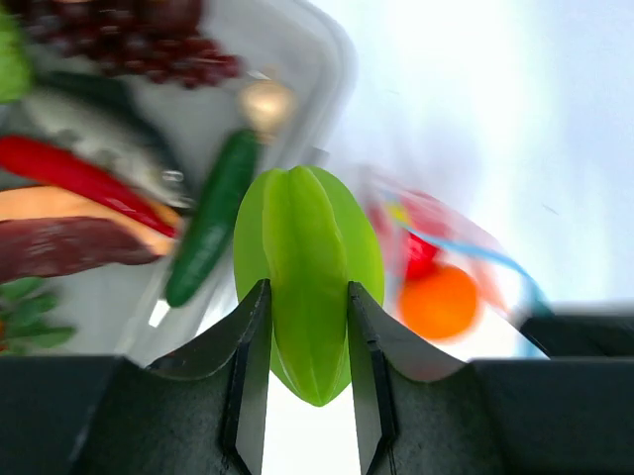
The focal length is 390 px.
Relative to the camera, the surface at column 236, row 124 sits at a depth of 36.4 cm.
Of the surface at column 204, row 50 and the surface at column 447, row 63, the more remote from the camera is the surface at column 447, row 63.
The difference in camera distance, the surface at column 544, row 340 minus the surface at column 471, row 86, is -17.5 cm.
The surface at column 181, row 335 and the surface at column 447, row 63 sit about 38.5 cm from each other.
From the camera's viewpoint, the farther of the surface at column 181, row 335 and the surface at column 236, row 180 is the surface at column 181, row 335.
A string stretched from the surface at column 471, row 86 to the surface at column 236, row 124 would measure 24.7 cm.
